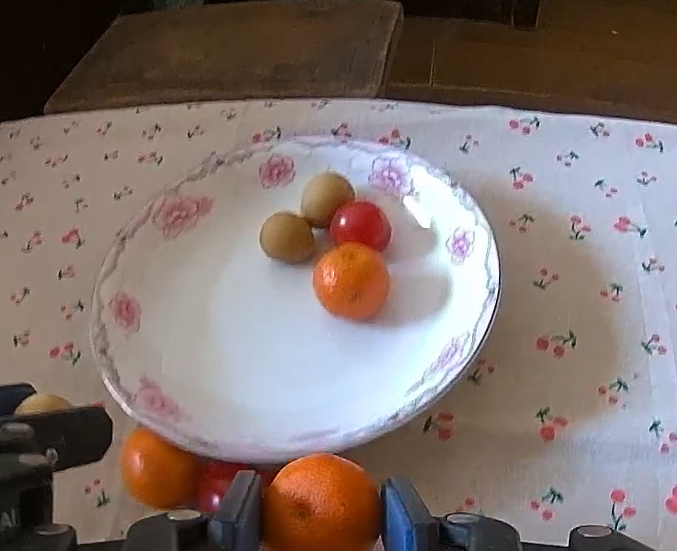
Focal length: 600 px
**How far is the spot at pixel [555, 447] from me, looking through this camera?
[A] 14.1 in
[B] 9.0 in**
[B]

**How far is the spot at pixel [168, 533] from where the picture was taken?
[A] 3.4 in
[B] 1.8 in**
[A]

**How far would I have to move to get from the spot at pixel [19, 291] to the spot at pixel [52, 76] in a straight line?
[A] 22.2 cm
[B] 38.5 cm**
[B]

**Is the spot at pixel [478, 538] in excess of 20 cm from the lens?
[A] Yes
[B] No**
[B]

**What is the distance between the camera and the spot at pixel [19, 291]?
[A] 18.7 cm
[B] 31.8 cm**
[B]

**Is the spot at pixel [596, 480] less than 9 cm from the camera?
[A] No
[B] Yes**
[A]

